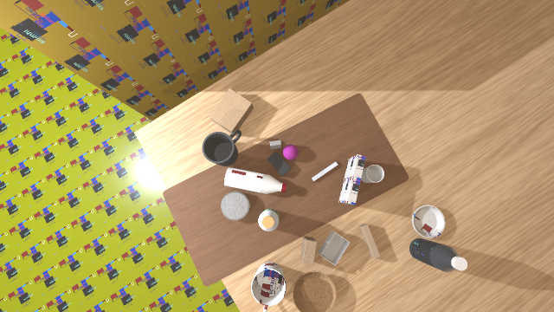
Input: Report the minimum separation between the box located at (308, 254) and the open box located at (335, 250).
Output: 0.7 inches
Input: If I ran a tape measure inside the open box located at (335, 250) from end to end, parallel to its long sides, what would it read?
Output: 2.9 inches
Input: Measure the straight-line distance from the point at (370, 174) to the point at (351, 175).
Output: 4.7 inches
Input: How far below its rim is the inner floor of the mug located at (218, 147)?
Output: 4.4 inches
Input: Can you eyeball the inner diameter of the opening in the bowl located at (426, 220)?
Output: 3.5 inches
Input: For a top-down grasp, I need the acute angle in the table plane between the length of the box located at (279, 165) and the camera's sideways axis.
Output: 49°
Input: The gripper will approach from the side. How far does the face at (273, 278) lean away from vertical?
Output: 90°
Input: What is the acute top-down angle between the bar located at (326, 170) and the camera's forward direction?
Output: 57°
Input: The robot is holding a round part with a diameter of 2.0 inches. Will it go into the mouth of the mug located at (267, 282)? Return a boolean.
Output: true
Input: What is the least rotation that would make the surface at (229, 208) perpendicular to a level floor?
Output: 90°
